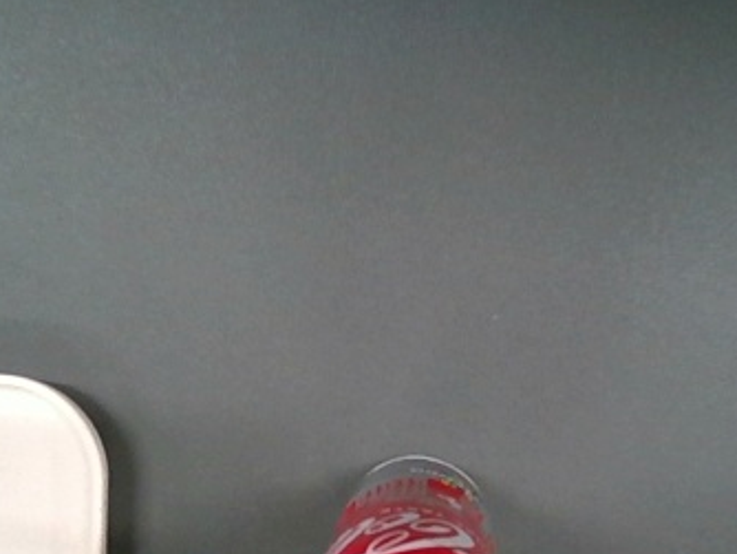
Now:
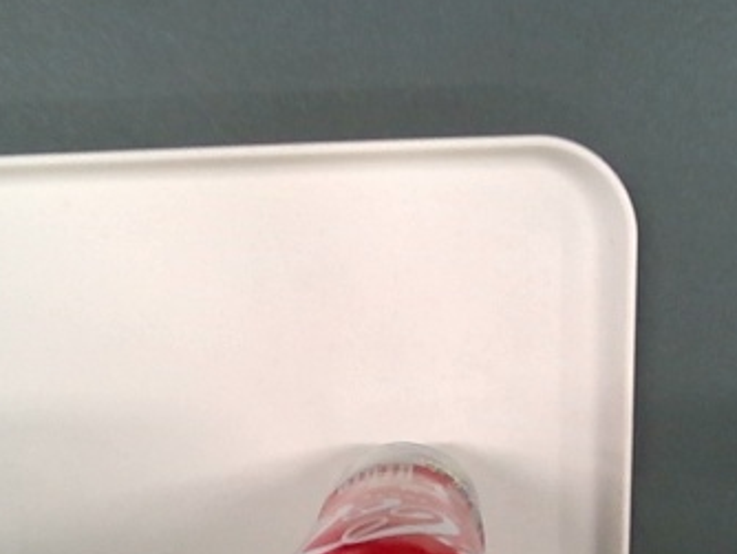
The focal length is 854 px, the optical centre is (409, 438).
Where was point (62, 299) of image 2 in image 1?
out of view
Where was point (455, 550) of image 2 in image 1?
moved
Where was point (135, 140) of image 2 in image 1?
out of view
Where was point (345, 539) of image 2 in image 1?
moved
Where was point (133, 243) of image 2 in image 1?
out of view
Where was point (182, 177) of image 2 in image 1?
out of view
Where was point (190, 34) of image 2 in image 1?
out of view
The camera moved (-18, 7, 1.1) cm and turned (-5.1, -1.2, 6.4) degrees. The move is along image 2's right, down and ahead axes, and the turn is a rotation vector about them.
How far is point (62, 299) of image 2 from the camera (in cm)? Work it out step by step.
Same point in image 1: out of view, so can't triangulate
Estimated depth ≈ 28.4 cm
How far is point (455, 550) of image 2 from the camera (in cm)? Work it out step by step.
Same point in image 1: it moved, so can't triangulate
Estimated depth ≈ 19.6 cm
